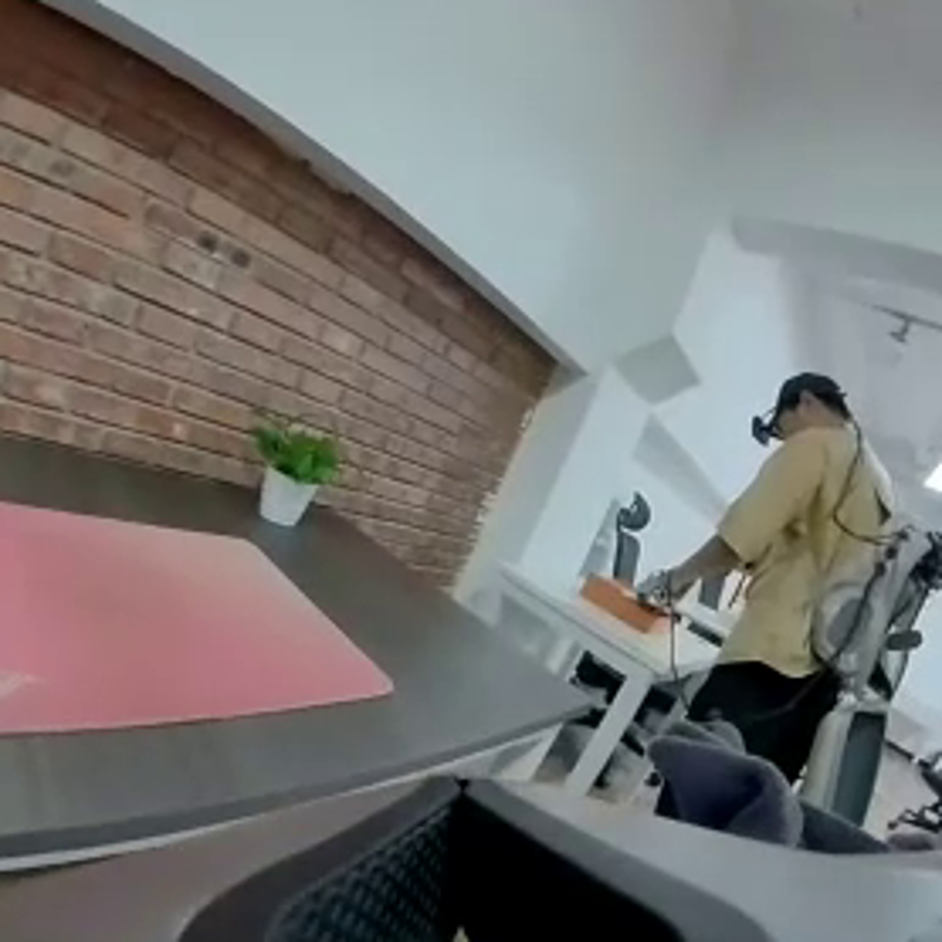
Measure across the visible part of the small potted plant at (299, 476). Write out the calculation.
Physical span ~ 17.3 cm
Endpoints: (295, 426), (303, 514)
Span in the image = sqrt((303 - 295)**2 + (514 - 426)**2) = 88 px
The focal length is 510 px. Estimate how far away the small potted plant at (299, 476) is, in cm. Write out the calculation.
Depth = focal length * physical span / span in the image = 510 * 17.3 / 88 = 100.3 cm
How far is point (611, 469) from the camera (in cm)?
182.2
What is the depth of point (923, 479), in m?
3.93
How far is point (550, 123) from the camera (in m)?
1.07
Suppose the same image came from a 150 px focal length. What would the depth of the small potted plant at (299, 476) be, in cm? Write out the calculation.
Depth = focal length * physical span / span in the image = 150 * 17.3 / 88 = 29.5 cm
